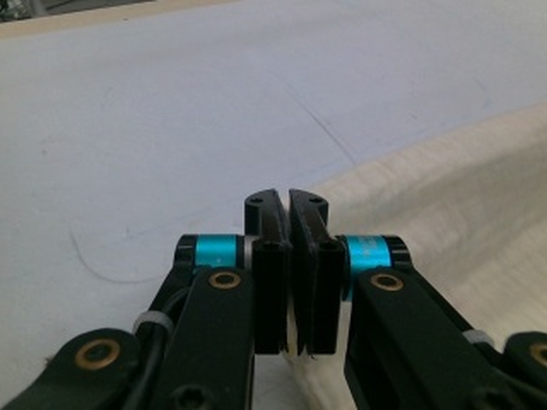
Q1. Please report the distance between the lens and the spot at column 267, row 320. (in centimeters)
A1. 8.0 cm.

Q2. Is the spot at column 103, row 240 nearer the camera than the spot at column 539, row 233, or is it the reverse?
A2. The spot at column 103, row 240.

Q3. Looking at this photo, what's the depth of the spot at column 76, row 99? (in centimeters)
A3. 21.4 cm.

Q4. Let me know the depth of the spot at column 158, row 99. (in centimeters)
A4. 22.3 cm.

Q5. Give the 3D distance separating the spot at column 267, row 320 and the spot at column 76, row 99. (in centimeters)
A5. 19.9 cm.

